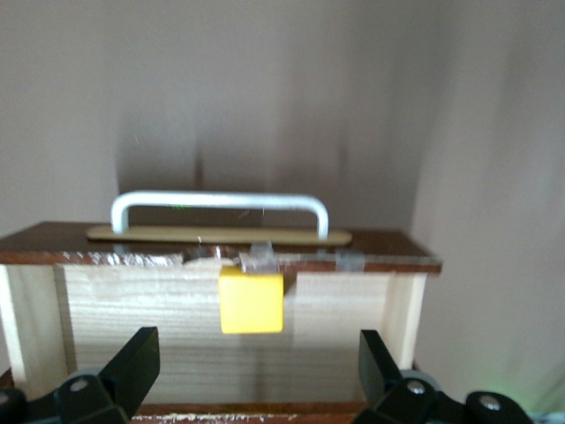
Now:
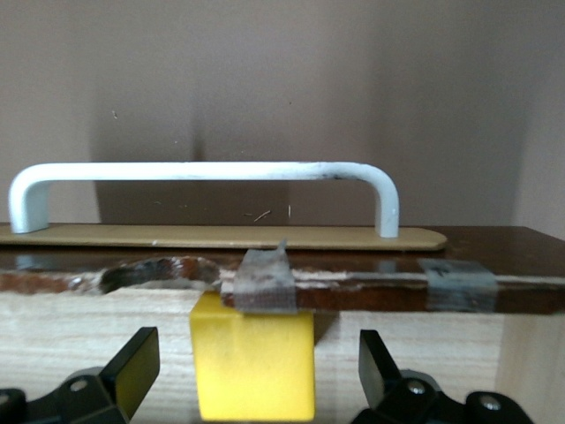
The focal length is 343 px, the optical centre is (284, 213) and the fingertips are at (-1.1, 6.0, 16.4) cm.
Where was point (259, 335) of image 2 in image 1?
[255, 286]
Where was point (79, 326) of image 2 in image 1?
[134, 288]
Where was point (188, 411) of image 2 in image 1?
[202, 339]
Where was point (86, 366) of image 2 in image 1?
[137, 313]
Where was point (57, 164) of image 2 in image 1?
[140, 193]
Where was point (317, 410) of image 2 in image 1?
[283, 329]
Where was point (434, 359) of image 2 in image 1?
[350, 304]
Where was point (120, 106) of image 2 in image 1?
[140, 133]
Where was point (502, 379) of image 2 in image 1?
[385, 314]
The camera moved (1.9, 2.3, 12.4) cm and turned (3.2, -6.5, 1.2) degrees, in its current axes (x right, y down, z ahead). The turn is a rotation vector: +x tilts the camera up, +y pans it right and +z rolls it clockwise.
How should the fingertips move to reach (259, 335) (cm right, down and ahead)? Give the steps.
Same point in image 1: (255, 286)
Lens distortion: small
With the camera's turn undone = (255, 286) rotated by (-3.2, 6.5, -1.2) degrees = (296, 306)
Disparity in x = 296 - 259 = 37 px
Pixels from centre = 296 - 284 = 12 px
Depth = (focal length * move right - pixels from centre * move ahead) / disparity = (343 * 1.9 - 12 * 12.4) / 37 = (651.7 - 148.8) / 37 = 502.9 / 37 = 13.6 cm
Right of the camera = (x - centre x) * depth / focal length = (259 - 284) * 13.6 / 343 = -1.0 cm
Down from the camera = (y - centre y) * depth / focal length = (335 - 213) * 13.6 / 343 = 4.8 cm
Offset = (right, down, depth) - fingertips = (-1.0, 4.8, 13.6) - (-1.1, 6.0, 16.4) = (0.1, -1.2, -2.8) cm
Is that point where the fingertips would close? maybe
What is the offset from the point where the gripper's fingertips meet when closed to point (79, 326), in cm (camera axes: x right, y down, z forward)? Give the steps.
Same point in image 1: (134, 288)
Lens distortion: small
With the camera's turn undone = (134, 288) rotated by (-3.2, 6.5, -1.2) degrees = (178, 307)
Disparity in x = 178 - 79 = 99 px
Pixels from centre = 178 - 284 = -106 px
Depth = (focal length * move right - pixels from centre * move ahead) / disparity = (343 * 1.9 - (-106) * 12.4) / 99 = (651.7 - (-1314.4)) / 99 = 1966.1 / 99 = 19.9 cm
Right of the camera ~ -12.1 cm
Down from the camera ~ 6.6 cm
Offset = (right, down, depth) - fingertips = (-12.1, 6.6, 19.9) - (-1.1, 6.0, 16.4) = (-11.0, 0.6, 3.5) cm
Is that point where the fingertips would close? no
